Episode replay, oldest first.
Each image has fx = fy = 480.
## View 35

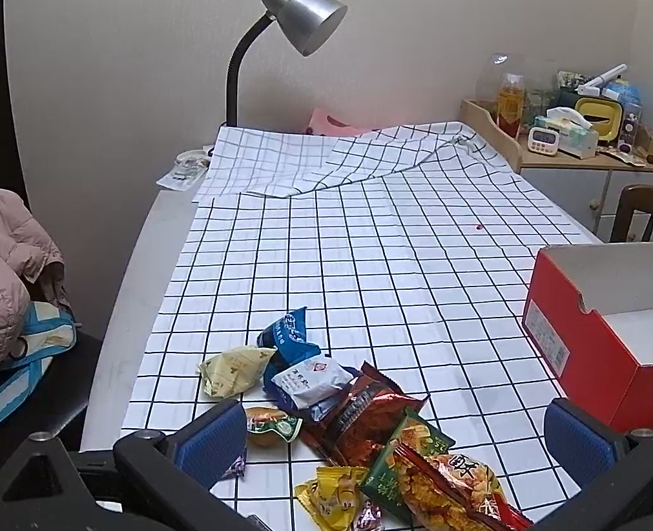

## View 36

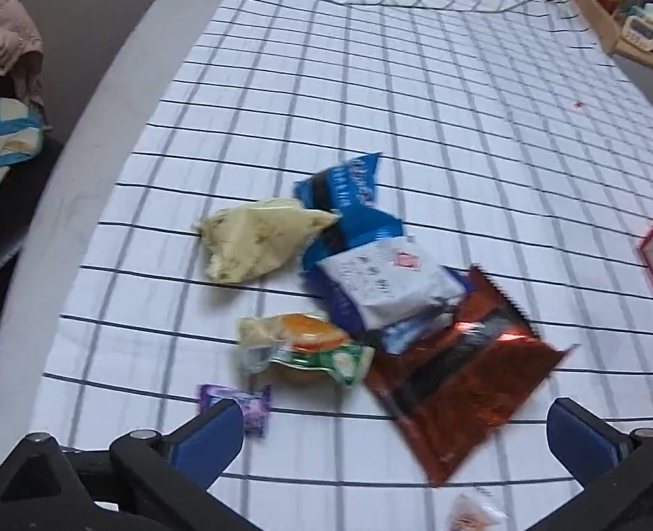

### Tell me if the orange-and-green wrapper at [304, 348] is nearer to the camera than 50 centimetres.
Yes

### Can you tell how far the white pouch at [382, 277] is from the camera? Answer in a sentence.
It's about 27.1 centimetres away.

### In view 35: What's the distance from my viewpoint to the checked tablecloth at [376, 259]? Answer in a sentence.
It's about 71.5 centimetres away.

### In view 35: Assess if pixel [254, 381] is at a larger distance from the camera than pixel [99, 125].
No

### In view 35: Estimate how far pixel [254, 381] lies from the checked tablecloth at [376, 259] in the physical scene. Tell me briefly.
Looks like 30.3 centimetres.

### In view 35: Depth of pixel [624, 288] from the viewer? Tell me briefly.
55.9 centimetres.

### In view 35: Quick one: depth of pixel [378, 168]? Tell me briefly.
About 104.5 centimetres from the camera.

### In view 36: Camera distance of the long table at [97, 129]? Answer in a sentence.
I'd estimate 37.2 centimetres.

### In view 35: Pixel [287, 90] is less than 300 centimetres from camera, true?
Yes

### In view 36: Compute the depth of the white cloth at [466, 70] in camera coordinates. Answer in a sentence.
The white cloth at [466, 70] sits about 55.7 centimetres away.

